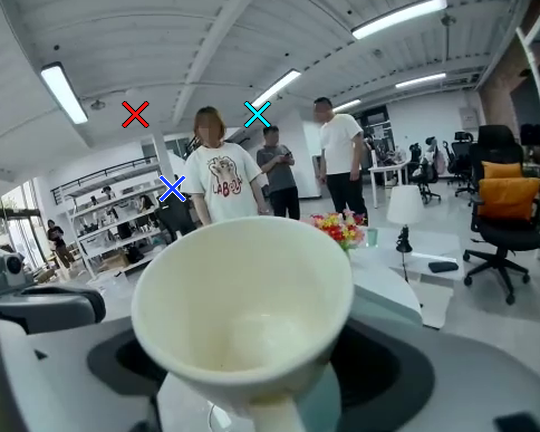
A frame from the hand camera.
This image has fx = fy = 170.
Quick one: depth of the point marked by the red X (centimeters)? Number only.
233
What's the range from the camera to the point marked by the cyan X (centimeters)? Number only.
445
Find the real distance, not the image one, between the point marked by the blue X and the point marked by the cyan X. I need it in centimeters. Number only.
313
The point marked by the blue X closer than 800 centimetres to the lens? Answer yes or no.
yes
